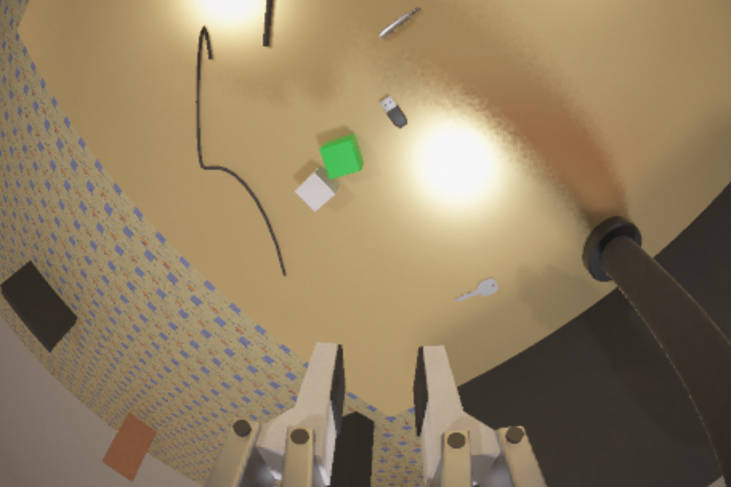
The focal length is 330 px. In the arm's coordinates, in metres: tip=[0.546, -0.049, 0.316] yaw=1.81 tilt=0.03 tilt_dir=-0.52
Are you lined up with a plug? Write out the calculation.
Plug: pixel (395, 112)
Where the gripper would land: (389, 166)
Error right in the image ≈ 0.004 m
Error up in the image ≈ 0.057 m
Image right, in the arm's axes = (cos(yaw), sin(yaw)) = (cos(1.81), sin(1.81)) = (-0.237, 0.972)
Image up, in the arm's axes = (-sin(yaw), cos(yaw)) = (-0.972, -0.237)
Move = error right * image right + error up * image up = 0.004 * (-0.237, 0.972) + 0.057 * (-0.972, -0.237) = (-0.056, -0.010) m
Target = tip + move = (0.546, -0.049) + (-0.056, -0.010) = (0.490, -0.059) m
Length of the move = sqrt((-0.056)^2 + (-0.010)^2) = 0.057 m
Lined up (within 0.02 m)? 0.057 >= 0.02, so no
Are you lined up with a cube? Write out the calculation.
Cube: pixel (318, 188)
Where the gripper would land: (389, 166)
Error right in the image ≈ -0.069 m
Error up in the image ≈ -0.015 m
Image right, in the arm's axes = (cos(yaw), sin(yaw)) = (cos(1.81), sin(1.81)) = (-0.237, 0.972)
Image up, in the arm's axes = (-sin(yaw), cos(yaw)) = (-0.972, -0.237)
Move = error right * image right + error up * image up = -0.069 * (-0.237, 0.972) + (-0.015) * (-0.972, -0.237) = (0.031, -0.064) m
Target = tip + move = (0.546, -0.049) + (0.031, -0.064) = (0.577, -0.113) m
Length of the move = sqrt(0.031^2 + (-0.064)^2) = 0.071 m
Lined up (within 0.02 m)? 0.071 >= 0.02, so no
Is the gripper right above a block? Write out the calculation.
Block: pixel (342, 156)
Where the gripper would land: (389, 166)
Error right in the image ≈ -0.043 m
Error up in the image ≈ 0.018 m
Image right, in the arm's axes = (cos(yaw), sin(yaw)) = (cos(1.81), sin(1.81)) = (-0.237, 0.972)
Image up, in the arm's axes = (-sin(yaw), cos(yaw)) = (-0.972, -0.237)
Move = error right * image right + error up * image up = -0.043 * (-0.237, 0.972) + 0.018 * (-0.972, -0.237) = (-0.007, -0.046) m
Target = tip + move = (0.546, -0.049) + (-0.007, -0.046) = (0.539, -0.095) m
Length of the move = sqrt((-0.007)^2 + (-0.046)^2) = 0.047 m
Lined up (within 0.02 m)? 0.047 >= 0.02, so no
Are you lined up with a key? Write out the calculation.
Key: pixel (481, 289)
Where the gripper would land: (389, 166)
Error right in the image ≈ 0.119 m
Error up in the image ≈ -0.148 m
Image right, in the arm's axes = (cos(yaw), sin(yaw)) = (cos(1.81), sin(1.81)) = (-0.237, 0.972)
Image up, in the arm's axes = (-sin(yaw), cos(yaw)) = (-0.972, -0.237)
Move = error right * image right + error up * image up = 0.119 * (-0.237, 0.972) + (-0.148) * (-0.972, -0.237) = (0.116, 0.151) m
Target = tip + move = (0.546, -0.049) + (0.116, 0.151) = (0.662, 0.102) m
Length of the move = sqrt(0.116^2 + 0.151^2) = 0.190 m
Lined up (within 0.02 m)? 0.190 >= 0.02, so no
